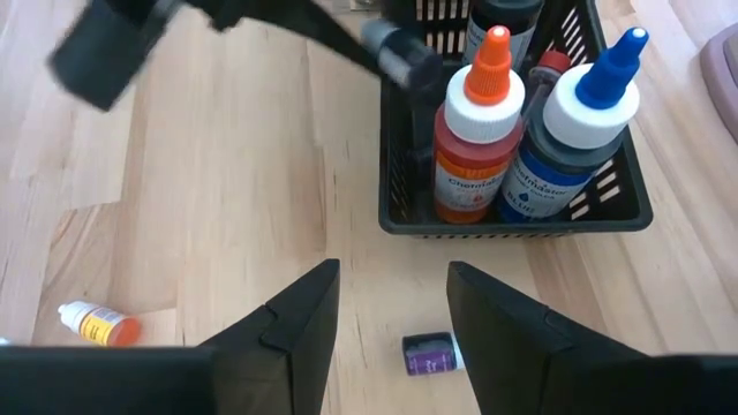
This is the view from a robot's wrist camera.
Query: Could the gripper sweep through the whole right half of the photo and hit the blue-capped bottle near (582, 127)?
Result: Yes
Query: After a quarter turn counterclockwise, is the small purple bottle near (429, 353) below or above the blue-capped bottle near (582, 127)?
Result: Below
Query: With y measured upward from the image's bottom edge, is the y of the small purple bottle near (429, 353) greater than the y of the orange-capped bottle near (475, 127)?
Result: No
